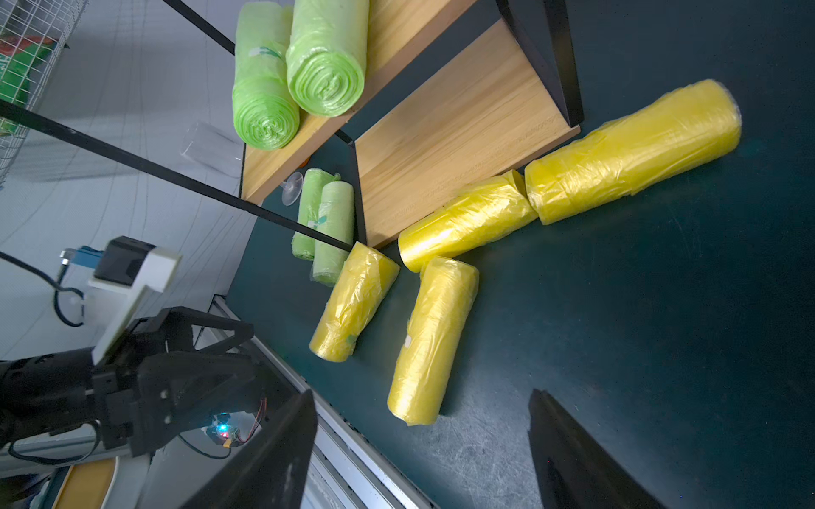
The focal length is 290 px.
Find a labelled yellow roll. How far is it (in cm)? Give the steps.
Position in the image: (369, 272)
Edge pixels: (320, 357), (380, 252)
Size in pixels = sqrt((380 - 320)^2 + (357 - 252)^2) = 121 px
Real size: about 13.9 cm
Depth = focal length * real size / size in pixels = 290 * 13.9 / 121 = 33.3 cm
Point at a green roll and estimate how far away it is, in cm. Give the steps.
Position in the image: (327, 60)
Edge pixels: (286, 55), (365, 59)
Size in pixels = sqrt((365 - 286)^2 + (59 - 55)^2) = 79 px
Real size: about 5.4 cm
Depth = focal length * real size / size in pixels = 290 * 5.4 / 79 = 19.8 cm
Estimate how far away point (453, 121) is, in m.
0.365
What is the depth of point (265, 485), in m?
0.066
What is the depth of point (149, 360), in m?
0.215
